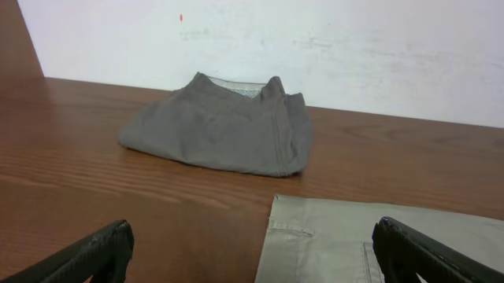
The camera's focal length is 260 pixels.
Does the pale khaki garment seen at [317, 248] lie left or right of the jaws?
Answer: right
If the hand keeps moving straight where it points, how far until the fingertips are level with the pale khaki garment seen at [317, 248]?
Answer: approximately 5.2 in
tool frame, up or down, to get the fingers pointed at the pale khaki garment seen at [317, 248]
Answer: down
